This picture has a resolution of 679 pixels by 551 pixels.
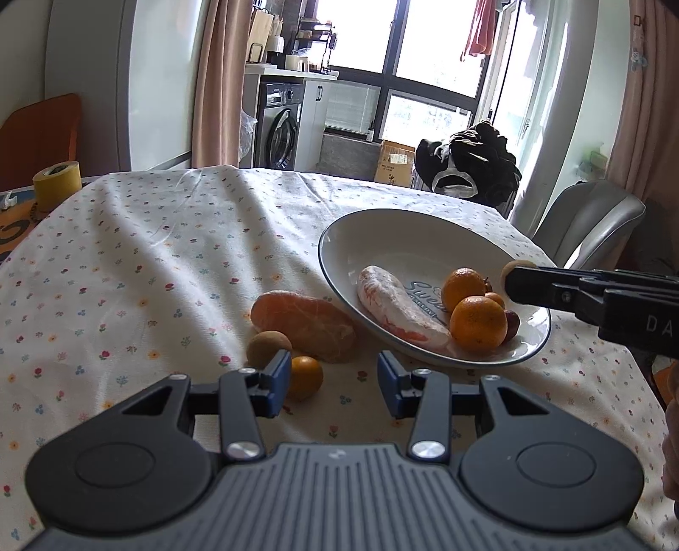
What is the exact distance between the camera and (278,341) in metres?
0.182

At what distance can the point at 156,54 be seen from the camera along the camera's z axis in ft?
2.093

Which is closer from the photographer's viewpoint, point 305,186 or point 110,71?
point 305,186

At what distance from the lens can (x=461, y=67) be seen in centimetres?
202.3

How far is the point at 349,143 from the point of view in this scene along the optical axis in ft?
8.449

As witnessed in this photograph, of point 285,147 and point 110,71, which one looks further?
point 285,147

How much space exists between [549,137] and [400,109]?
70.37 inches

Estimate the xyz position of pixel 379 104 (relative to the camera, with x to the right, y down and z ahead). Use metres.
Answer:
(0.383, -1.562, 2.437)

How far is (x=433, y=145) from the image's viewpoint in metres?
1.145

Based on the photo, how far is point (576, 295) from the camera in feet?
0.359

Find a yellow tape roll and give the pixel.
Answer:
(57, 182)

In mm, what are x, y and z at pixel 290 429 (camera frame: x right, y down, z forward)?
(-24, 78, 153)

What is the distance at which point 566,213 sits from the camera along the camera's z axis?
3.192 ft

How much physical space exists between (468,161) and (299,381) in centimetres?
116.5

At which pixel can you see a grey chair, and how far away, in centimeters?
(589, 224), 84.4 centimeters

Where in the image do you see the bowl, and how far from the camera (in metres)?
(390,236), 0.308 metres

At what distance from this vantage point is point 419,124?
8.098 ft

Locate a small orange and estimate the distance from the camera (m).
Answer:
(304, 377), 0.167 m

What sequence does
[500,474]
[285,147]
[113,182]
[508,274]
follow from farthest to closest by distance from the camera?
1. [285,147]
2. [113,182]
3. [508,274]
4. [500,474]

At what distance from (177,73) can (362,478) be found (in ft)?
3.761

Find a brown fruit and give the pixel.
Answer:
[268, 346]

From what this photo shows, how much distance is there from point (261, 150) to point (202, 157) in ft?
1.827
